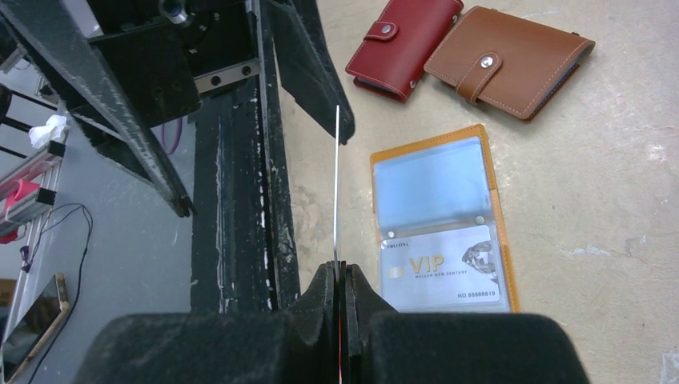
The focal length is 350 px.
Q: Checking: how far is the surface at <545, 259> from my camera right now, in cm?
A: About 23.9 centimetres
Q: Checking: how far is the surface at <552, 20> from my camera right now, in cm?
A: About 28.6 centimetres
Q: Checking: how far is the surface at <275, 35> from my camera right now, in cm?
A: About 18.6 centimetres
